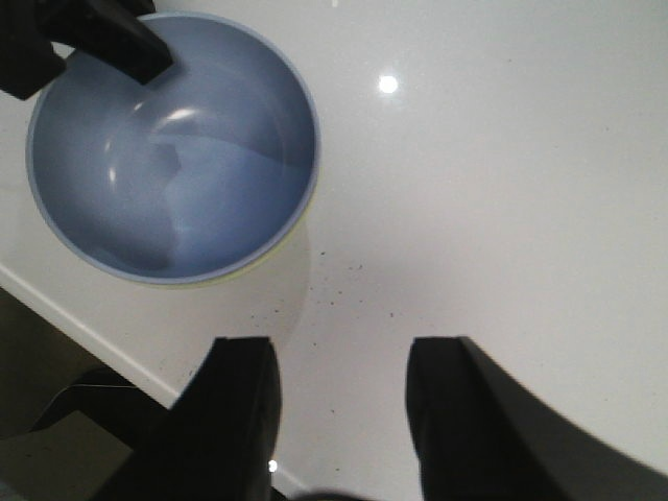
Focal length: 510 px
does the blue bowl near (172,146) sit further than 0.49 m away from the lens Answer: No.
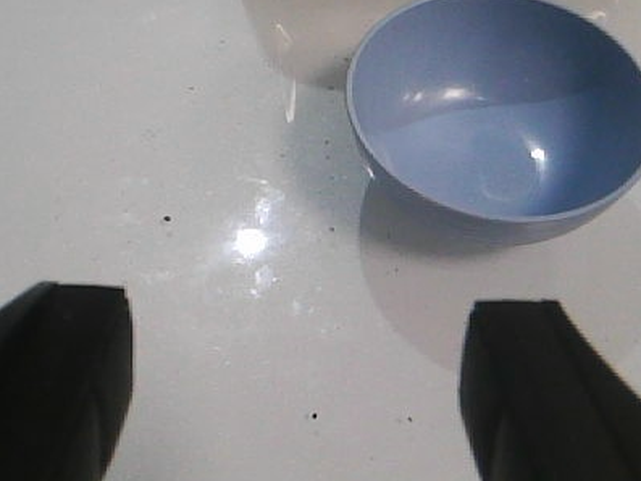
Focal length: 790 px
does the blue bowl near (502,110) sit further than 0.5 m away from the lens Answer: No.
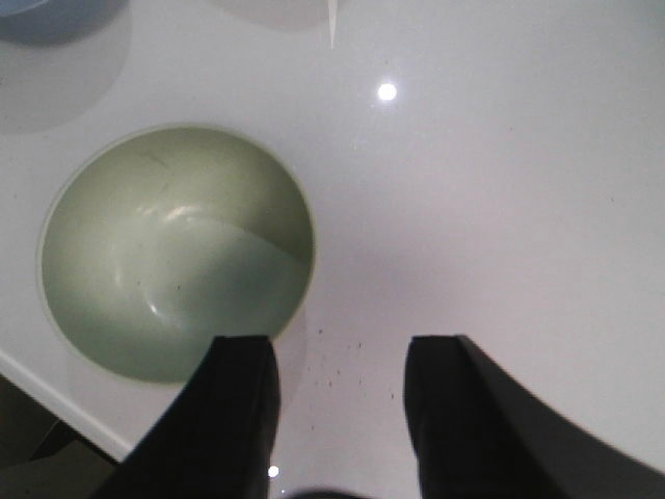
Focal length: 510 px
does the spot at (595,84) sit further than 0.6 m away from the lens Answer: No.
